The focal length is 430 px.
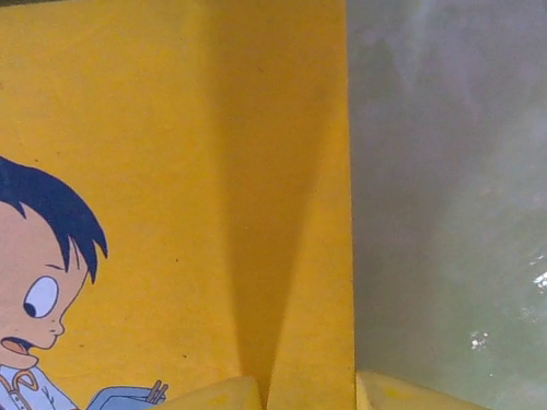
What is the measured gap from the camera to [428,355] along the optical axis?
0.307 ft

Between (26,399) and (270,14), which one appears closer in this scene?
(270,14)

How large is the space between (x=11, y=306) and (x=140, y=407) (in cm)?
3.7

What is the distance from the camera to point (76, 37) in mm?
86

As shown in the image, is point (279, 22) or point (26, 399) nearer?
point (279, 22)

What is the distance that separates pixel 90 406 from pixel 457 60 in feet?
0.364

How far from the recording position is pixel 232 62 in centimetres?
8.1

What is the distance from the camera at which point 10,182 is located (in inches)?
3.69

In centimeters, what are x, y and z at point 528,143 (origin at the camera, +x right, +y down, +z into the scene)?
(5.2, -1.3, 8.5)

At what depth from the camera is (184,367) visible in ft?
0.301

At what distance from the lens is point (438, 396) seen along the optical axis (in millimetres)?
73

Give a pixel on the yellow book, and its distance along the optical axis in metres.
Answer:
(161, 105), 0.085 metres

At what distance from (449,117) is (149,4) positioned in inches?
2.48

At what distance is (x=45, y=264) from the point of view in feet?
0.311

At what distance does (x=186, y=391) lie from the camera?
0.303 ft

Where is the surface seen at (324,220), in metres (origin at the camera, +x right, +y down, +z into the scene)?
(0.010, 0.003, 0.082)

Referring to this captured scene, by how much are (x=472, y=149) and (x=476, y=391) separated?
55mm
